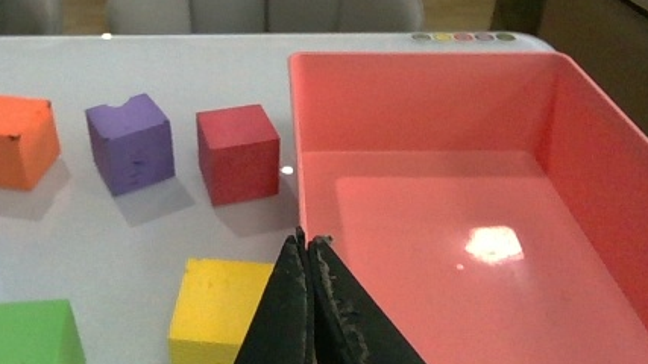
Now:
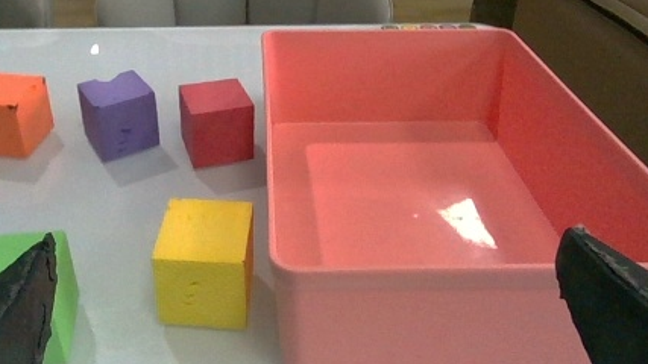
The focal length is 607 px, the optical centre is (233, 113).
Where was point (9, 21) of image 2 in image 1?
[16, 25]
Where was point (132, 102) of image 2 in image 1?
[145, 132]
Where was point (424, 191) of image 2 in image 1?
[469, 238]
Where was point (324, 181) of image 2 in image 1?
[356, 223]
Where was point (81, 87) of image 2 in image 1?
[89, 113]
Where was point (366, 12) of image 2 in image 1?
[394, 16]
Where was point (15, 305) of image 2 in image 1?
on the gripper
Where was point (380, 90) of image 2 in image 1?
[417, 117]
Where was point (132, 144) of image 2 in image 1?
[145, 177]
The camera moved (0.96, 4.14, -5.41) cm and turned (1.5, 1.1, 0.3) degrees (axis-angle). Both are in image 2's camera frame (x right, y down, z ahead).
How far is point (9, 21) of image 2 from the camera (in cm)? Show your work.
Same point in image 1: (16, 25)
Lens distortion: small
Corrected for the turn = (16, 25) rotated by (-1.5, -1.1, -0.3) degrees = (3, 42)
Disparity in y = 42 − 21 = 21 px
Pixels from centre = 42 − 113 = -71 px
Depth = (focal length × move down − pixels from centre × move ahead) / disparity = (607 × 4.14 − (-71) × (-5.41)) / 21 = (2512.98 − 384.11) / 21 = 2128.87 / 21 = 101.4 cm
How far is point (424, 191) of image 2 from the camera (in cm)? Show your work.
Same point in image 1: (469, 238)
Lens distortion: small
Corrected for the turn = (469, 238) rotated by (-1.5, -1.1, -0.3) degrees = (458, 252)
Disparity in y = 252 − 191 = 61 px
Pixels from centre = 252 − 113 = 139 px
Depth = (focal length × move down − pixels from centre × move ahead) / disparity = (607 × 4.14 − 139 × (-5.41)) / 61 = (2512.98 − (-751.99)) / 61 = 3264.97 / 61 = 53.5 cm
